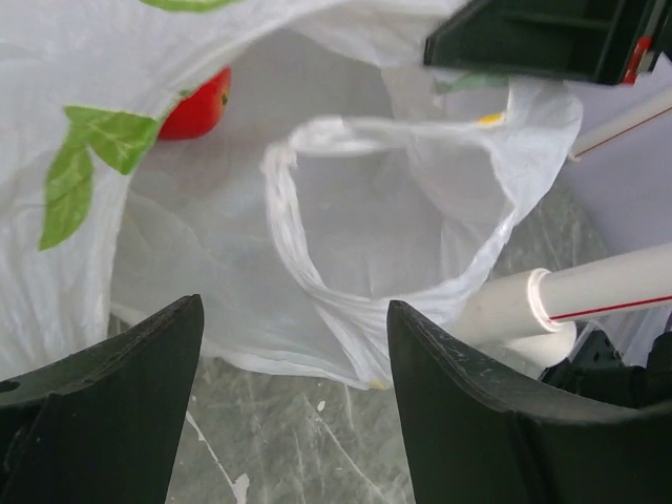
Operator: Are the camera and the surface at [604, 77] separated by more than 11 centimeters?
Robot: yes
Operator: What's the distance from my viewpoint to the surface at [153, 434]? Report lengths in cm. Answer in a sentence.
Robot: Looking through the camera, the surface at [153, 434] is about 10.2 centimeters away.
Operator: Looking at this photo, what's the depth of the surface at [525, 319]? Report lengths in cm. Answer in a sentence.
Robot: From the look of it, the surface at [525, 319] is 23.2 centimeters from the camera.
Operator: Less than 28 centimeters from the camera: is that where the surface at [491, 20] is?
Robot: yes
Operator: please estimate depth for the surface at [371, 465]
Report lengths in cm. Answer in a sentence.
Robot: In this image, the depth of the surface at [371, 465] is roughly 34.6 centimeters.
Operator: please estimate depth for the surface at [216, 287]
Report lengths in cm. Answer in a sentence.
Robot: The surface at [216, 287] lies at roughly 29.6 centimeters from the camera.
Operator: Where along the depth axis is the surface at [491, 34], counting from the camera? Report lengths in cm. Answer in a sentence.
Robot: The camera depth at the surface at [491, 34] is 20.1 centimeters.
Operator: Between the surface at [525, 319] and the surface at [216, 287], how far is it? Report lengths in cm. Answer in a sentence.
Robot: Going straight from the surface at [216, 287] to the surface at [525, 319] covers 18.6 centimeters.
